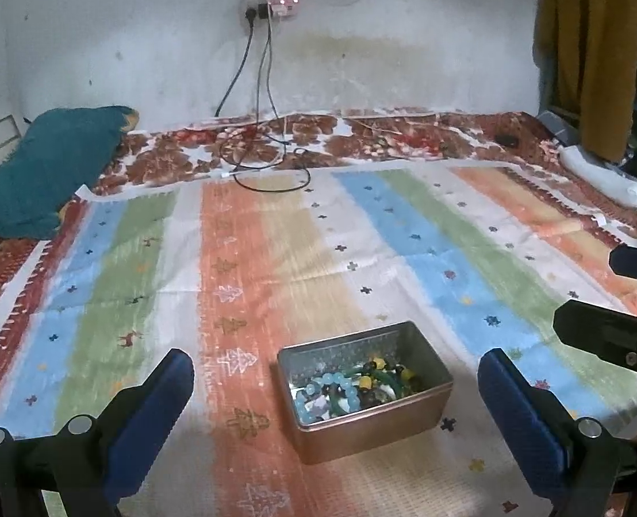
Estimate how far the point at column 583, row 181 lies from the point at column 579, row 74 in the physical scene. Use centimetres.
43.9 centimetres.

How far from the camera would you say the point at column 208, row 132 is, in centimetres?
102.2 centimetres.

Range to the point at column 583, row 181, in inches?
35.5 inches.

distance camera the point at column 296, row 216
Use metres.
0.661 metres.

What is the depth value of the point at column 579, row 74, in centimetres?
90.7 centimetres.

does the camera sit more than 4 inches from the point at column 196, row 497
Yes.

